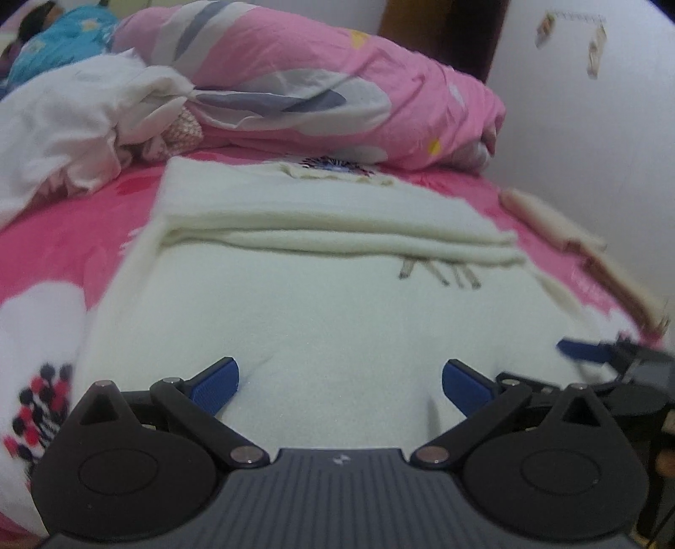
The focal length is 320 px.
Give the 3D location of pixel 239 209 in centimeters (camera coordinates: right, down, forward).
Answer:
(-7.7, -6.2, 22.9)

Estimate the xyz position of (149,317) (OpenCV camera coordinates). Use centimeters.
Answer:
(-10.6, 1.6, 15.3)

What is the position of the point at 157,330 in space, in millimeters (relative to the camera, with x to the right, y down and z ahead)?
(-98, 22, 149)

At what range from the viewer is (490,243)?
1.111 feet

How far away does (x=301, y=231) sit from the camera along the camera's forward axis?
24.4 centimetres

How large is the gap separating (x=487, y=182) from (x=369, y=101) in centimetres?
60.9

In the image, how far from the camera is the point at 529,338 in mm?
236

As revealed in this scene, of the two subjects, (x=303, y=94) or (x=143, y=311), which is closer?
(x=143, y=311)

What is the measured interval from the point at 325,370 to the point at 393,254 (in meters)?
0.141

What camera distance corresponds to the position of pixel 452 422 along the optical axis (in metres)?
0.157

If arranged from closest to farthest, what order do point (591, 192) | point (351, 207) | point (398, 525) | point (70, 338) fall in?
point (398, 525) < point (70, 338) < point (351, 207) < point (591, 192)

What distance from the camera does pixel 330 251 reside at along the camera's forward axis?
0.250 metres

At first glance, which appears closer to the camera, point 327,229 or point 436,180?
point 327,229

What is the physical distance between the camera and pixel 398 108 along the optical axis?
52.9 cm

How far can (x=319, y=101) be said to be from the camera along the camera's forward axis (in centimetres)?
45.6

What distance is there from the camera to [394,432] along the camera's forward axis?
14.5 centimetres

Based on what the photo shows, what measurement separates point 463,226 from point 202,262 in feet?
0.870

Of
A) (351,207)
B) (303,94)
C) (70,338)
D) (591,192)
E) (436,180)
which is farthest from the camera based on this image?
(591,192)

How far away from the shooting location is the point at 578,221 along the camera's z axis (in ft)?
4.035

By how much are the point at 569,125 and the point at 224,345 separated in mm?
1893

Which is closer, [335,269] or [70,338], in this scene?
[70,338]

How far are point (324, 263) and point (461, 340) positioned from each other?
0.115 meters

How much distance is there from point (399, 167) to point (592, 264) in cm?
44.8
